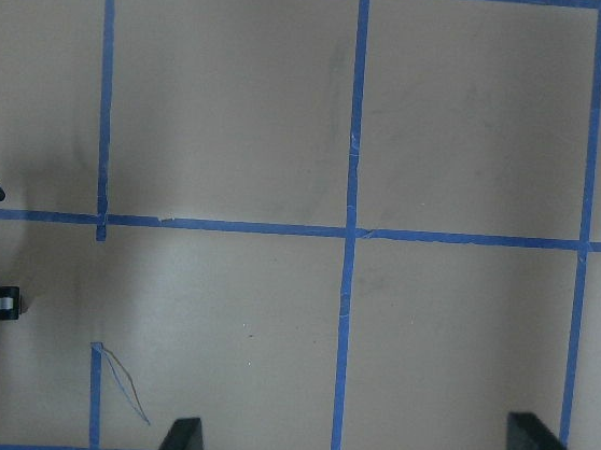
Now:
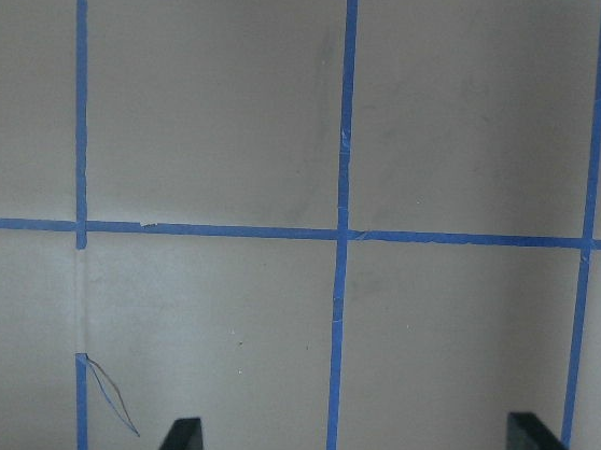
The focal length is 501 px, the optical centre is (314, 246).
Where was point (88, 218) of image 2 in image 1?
[109, 211]
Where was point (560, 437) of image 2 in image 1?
[558, 436]
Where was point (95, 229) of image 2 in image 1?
[114, 223]
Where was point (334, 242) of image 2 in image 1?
[342, 240]
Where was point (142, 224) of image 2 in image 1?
[160, 219]
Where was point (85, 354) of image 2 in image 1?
[101, 343]
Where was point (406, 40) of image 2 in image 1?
[413, 51]
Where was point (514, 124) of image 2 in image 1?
[514, 131]
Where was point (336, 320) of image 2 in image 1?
[343, 315]
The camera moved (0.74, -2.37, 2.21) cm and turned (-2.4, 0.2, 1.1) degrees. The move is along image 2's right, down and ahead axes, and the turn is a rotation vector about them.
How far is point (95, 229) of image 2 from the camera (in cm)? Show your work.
Same point in image 1: (114, 223)
Lens distortion: small
Corrected for the turn = (114, 223) rotated by (2.4, -0.2, -1.1) degrees = (111, 206)
Parallax in y = 206 - 229 = -23 px
Pixels from centre = 206 - 246 = -40 px
Depth = (focal length × move down - pixels from centre × move ahead) / parallax = (501 × (-2.37) - (-40) × 2.21) / (-23) = (-1187.37 - (-88.4)) / (-23) = -1098.97 / (-23) = 47.8 cm
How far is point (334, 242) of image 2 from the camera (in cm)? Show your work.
Same point in image 1: (342, 240)
Lens distortion: small
Corrected for the turn = (342, 240) rotated by (2.4, -0.2, -1.1) degrees = (340, 218)
Parallax in y = 218 - 242 = -24 px
Pixels from centre = 218 - 246 = -28 px
Depth = (focal length × move down - pixels from centre × move ahead) / parallax = (501 × (-2.37) - (-28) × 2.21) / (-24) = (-1187.37 - (-61.88)) / (-24) = -1125.49 / (-24) = 46.9 cm
